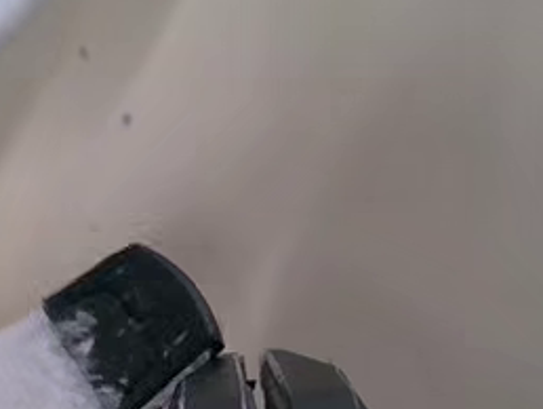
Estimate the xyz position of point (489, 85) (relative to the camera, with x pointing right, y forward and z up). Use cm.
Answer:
(3.1, 12.5, 1.7)

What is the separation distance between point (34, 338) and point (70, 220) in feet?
0.138

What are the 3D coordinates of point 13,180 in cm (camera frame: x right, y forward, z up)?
(-4.8, 15.1, 0.5)

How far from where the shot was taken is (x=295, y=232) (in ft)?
0.405

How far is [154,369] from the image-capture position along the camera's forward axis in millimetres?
98

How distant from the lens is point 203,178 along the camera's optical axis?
13.5cm

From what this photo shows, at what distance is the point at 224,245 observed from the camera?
128 mm

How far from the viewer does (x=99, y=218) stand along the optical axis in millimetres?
140

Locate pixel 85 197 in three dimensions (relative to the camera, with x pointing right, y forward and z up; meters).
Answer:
(-0.033, 0.143, 0.001)

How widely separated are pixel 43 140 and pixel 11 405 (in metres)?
0.065

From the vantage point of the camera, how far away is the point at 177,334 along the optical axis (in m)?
0.102

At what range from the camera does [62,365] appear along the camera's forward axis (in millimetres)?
101

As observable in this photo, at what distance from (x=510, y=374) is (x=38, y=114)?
0.096 m

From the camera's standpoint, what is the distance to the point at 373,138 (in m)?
0.127

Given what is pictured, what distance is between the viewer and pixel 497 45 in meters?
0.127
